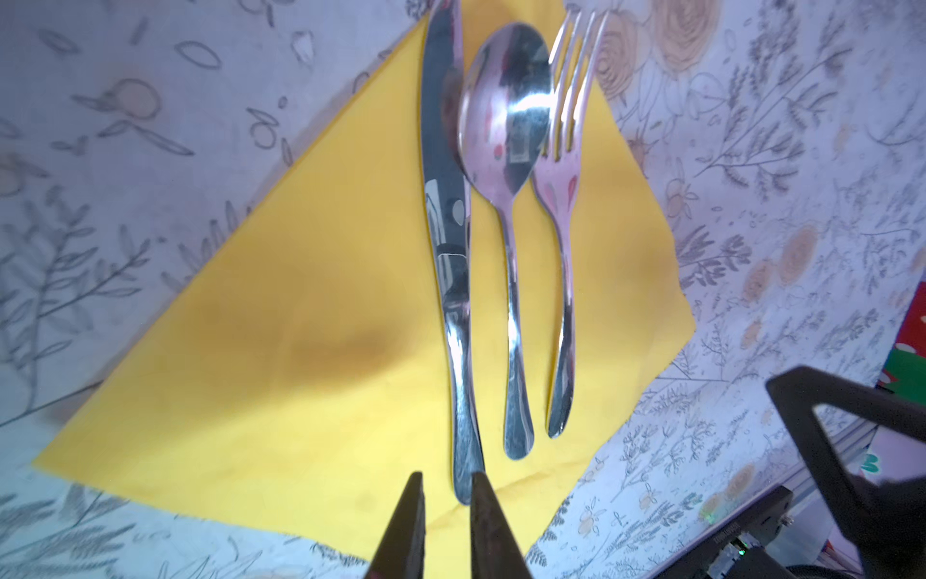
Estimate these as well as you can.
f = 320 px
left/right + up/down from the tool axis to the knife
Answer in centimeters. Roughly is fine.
0 cm to the left and 10 cm up should do it.
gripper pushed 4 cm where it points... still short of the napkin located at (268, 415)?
no
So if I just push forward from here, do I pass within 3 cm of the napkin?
no
